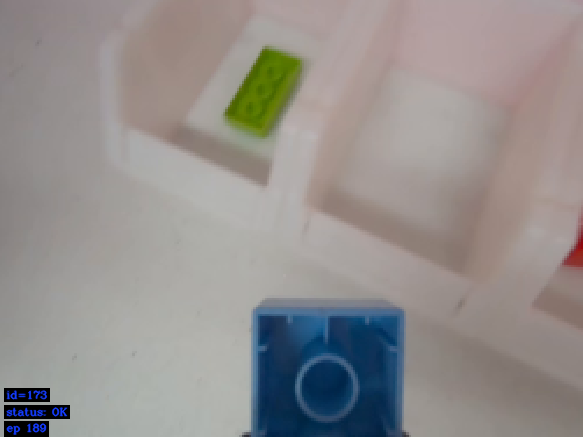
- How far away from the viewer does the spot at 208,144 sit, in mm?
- Somewhere near 280mm.
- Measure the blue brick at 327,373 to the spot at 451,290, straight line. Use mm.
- Looks like 133mm.
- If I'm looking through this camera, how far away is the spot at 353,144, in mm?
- It's roughly 268mm from the lens.
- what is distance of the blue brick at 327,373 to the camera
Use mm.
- 79mm, roughly.
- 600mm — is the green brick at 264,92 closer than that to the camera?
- yes
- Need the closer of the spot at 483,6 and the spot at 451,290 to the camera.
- Should be the spot at 451,290.
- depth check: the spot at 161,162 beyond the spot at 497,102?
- no
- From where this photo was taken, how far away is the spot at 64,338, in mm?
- Depth: 239mm.
